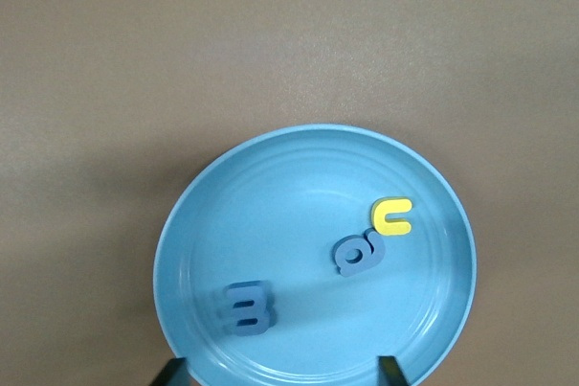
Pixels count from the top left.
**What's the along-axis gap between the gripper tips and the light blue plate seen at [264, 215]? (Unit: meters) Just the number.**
0.073

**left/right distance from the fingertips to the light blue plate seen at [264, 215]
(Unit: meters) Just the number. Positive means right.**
-0.016

